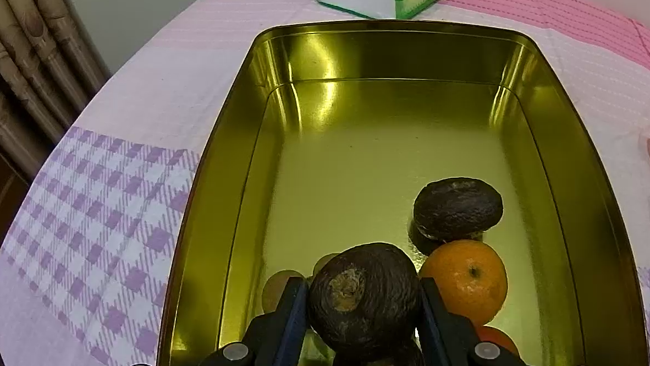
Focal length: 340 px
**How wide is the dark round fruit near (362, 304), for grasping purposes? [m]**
approx. 0.037m

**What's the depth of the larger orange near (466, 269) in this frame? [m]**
approx. 0.124m

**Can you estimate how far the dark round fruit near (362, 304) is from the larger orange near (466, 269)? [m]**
approx. 0.047m

